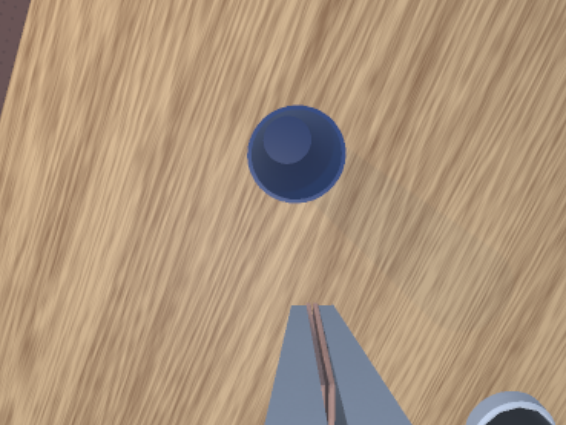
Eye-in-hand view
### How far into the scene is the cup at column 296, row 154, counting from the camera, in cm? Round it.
Around 43 centimeters.

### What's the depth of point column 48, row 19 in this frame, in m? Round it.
The depth is 0.39 meters.

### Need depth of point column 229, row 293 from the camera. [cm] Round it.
Somewhere near 47 centimeters.

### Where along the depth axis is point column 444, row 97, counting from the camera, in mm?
Looks like 426 millimeters.

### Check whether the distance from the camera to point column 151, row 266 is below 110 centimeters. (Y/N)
Y

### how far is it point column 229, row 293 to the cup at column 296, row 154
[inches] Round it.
They're about 6 inches apart.

